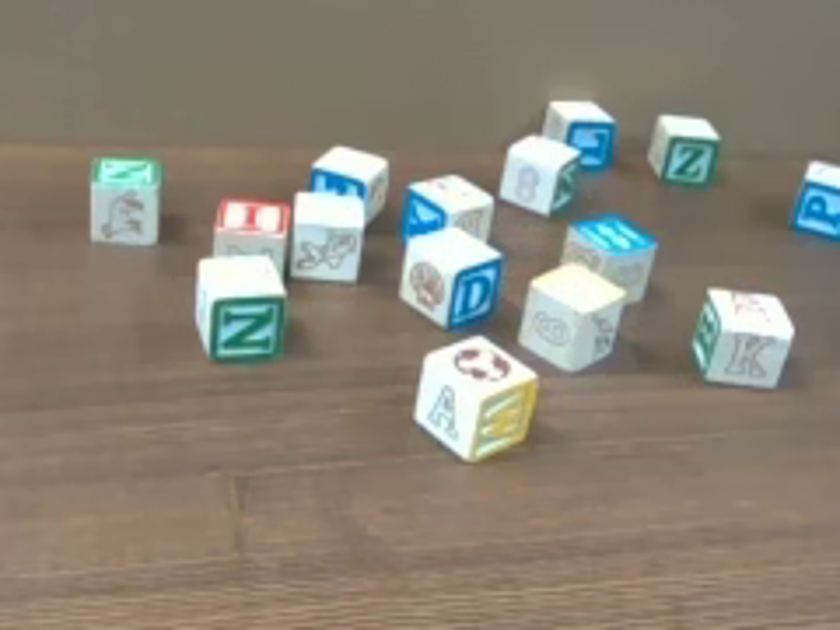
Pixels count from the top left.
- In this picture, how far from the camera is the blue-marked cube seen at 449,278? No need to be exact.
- about 0.47 m
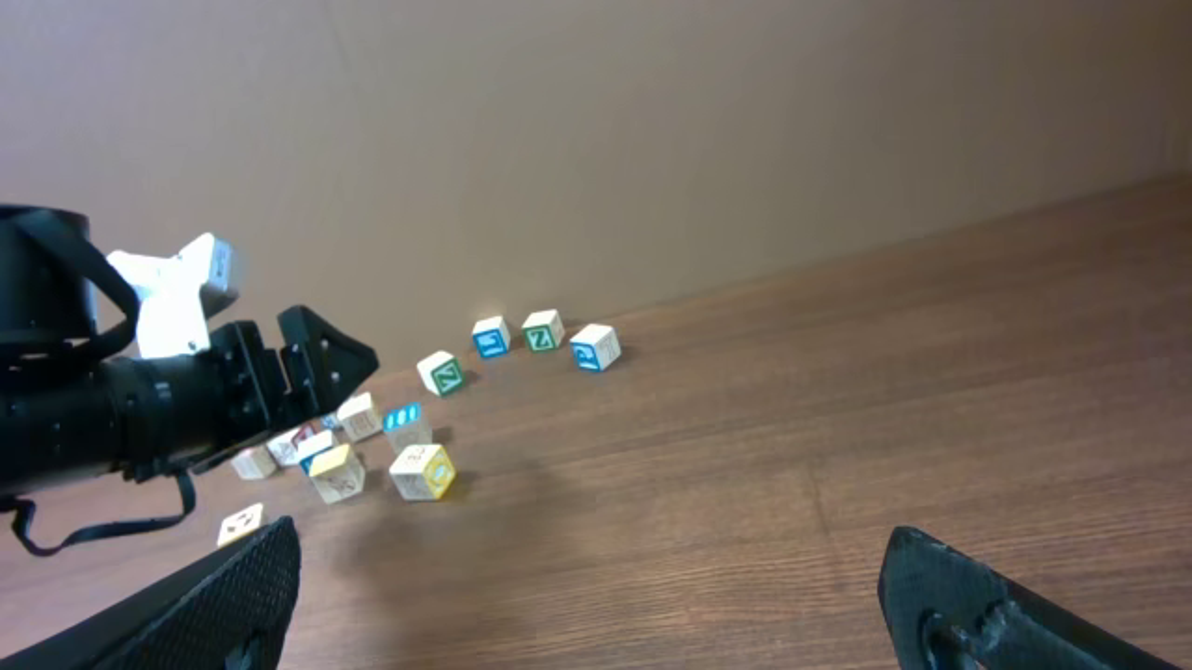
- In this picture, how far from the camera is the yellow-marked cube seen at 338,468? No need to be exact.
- about 0.46 m
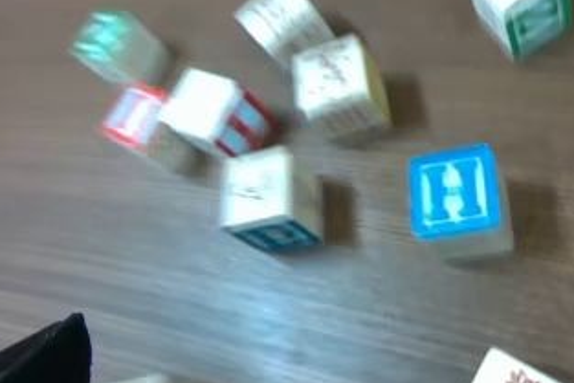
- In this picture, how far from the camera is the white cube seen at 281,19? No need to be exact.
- about 0.27 m
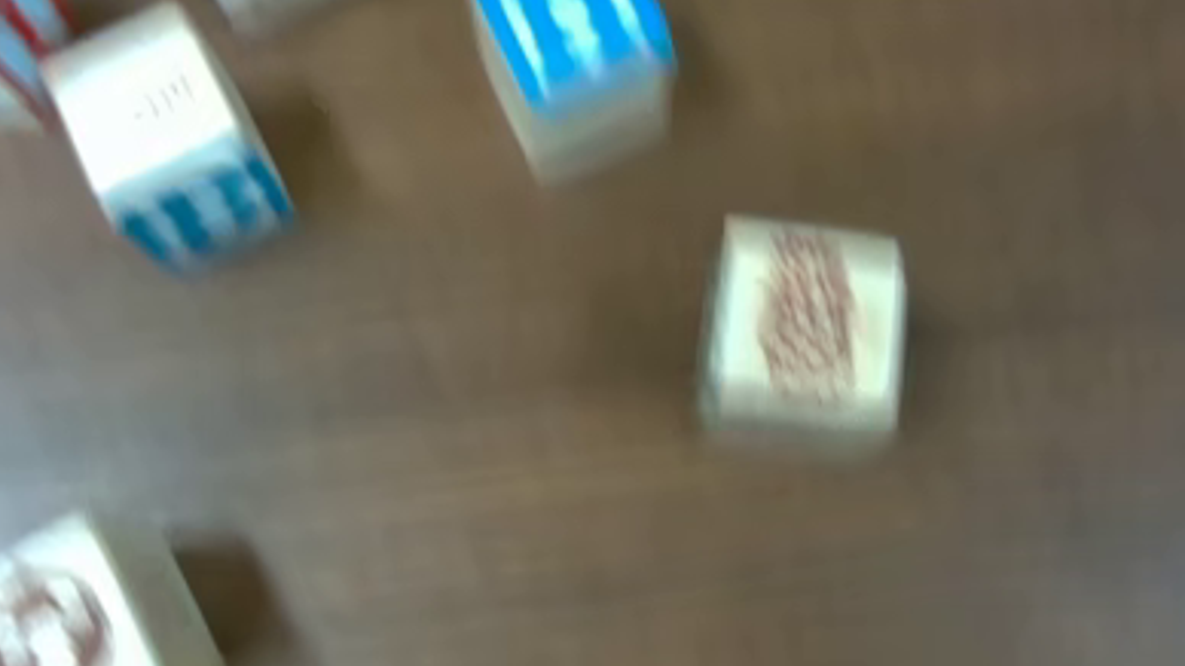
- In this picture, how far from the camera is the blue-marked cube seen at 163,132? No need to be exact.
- about 0.18 m
